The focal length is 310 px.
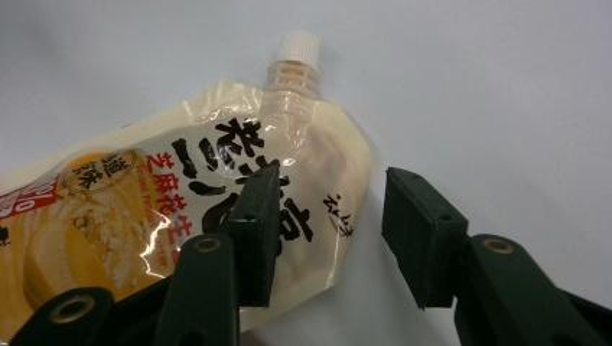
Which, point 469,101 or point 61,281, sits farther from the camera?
point 469,101

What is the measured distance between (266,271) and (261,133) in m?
0.065

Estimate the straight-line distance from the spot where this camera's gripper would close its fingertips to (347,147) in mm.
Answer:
17

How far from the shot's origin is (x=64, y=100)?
0.453 feet

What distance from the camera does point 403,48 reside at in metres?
0.147

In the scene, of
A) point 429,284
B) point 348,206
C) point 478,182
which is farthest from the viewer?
point 478,182

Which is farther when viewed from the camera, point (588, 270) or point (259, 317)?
point (588, 270)

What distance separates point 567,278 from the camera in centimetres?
11.0

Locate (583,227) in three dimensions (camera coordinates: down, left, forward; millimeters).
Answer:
(20, -104, 117)

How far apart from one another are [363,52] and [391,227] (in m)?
0.092

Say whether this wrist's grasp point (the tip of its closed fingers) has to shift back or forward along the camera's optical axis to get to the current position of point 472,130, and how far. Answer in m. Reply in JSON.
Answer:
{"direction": "forward", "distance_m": 0.019}

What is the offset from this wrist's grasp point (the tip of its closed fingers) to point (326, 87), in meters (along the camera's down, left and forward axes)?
(-0.045, -0.001, 0.027)

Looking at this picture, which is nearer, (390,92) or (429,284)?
(429,284)

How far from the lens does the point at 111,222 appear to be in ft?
0.319

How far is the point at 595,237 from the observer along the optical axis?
0.378 feet

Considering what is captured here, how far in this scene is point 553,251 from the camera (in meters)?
0.113

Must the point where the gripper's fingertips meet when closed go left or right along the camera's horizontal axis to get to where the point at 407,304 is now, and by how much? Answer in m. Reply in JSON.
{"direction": "right", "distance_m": 0.026}

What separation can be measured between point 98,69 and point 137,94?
0.082ft

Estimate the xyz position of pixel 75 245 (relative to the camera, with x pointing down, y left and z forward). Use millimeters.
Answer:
(22, 68, 93)

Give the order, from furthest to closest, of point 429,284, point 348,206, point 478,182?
point 478,182 → point 348,206 → point 429,284

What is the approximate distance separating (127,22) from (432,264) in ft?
0.568

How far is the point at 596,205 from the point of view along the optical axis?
4.71 inches

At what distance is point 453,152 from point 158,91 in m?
0.130

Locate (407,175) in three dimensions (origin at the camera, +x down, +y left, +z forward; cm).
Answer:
(0.1, -2.8, 8.7)

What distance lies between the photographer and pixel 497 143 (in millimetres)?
129

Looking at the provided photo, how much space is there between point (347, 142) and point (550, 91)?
99 mm

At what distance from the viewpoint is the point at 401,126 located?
13.2cm
